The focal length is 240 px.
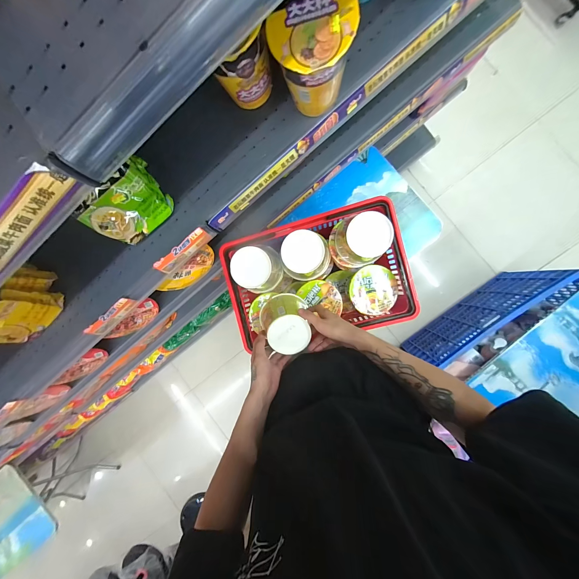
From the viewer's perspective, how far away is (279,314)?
1.855ft

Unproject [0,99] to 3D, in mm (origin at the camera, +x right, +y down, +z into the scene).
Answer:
(-258, -170, 219)

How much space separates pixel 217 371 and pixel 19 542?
42.78 inches

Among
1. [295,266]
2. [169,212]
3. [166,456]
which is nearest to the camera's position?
[169,212]

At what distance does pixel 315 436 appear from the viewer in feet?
1.191

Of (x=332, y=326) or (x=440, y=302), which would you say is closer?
(x=332, y=326)

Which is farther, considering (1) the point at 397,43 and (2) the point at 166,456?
(2) the point at 166,456

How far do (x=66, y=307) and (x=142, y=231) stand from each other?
27.7 centimetres

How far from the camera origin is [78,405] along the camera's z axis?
1.040 metres

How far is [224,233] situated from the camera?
2.403 feet

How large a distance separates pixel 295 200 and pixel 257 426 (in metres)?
0.576

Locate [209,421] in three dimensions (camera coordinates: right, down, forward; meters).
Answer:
(-0.530, 0.870, 1.617)

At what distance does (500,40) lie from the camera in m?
1.113

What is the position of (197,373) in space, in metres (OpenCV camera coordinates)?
(-0.584, 0.534, 1.555)

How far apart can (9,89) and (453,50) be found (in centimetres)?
87.0

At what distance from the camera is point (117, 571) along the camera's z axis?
1.515m

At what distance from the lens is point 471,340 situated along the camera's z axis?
931 mm

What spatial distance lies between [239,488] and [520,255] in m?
1.672

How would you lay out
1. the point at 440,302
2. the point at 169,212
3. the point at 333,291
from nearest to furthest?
the point at 169,212 < the point at 333,291 < the point at 440,302

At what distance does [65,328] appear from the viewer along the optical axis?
1.878 feet

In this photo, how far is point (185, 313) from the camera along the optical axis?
103.6 centimetres

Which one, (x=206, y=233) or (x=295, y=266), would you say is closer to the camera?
(x=206, y=233)

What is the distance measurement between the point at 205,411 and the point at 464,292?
64.95 inches
